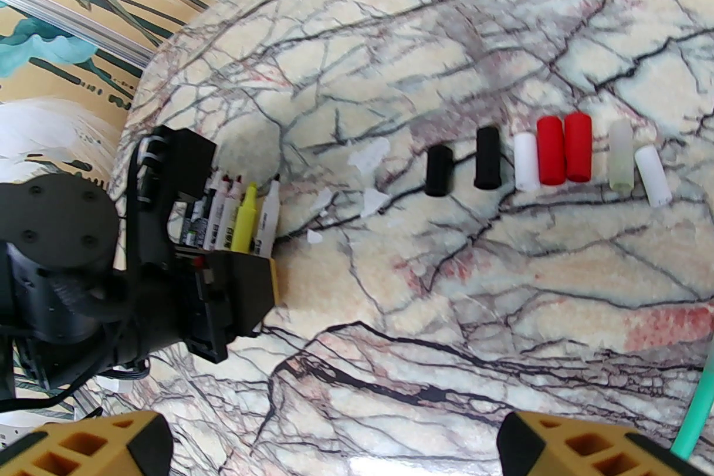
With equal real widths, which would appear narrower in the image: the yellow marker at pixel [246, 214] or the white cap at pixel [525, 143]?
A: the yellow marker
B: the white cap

A

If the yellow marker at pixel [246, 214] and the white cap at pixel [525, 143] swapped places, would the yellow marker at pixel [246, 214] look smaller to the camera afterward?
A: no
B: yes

A

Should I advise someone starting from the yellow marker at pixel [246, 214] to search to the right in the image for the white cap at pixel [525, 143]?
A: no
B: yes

B

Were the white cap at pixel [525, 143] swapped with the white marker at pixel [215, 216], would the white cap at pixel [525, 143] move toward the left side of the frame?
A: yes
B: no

A

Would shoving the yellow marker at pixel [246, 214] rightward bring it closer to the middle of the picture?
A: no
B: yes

B

